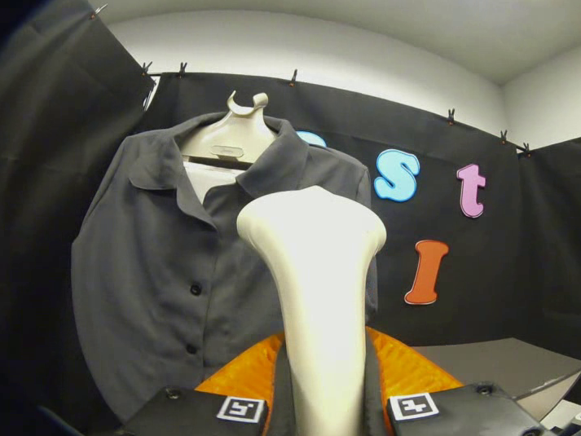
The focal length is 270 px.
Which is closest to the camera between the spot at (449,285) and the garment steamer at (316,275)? garment steamer at (316,275)
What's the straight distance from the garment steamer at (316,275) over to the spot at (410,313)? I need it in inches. 40.9
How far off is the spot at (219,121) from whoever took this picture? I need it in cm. 40.7
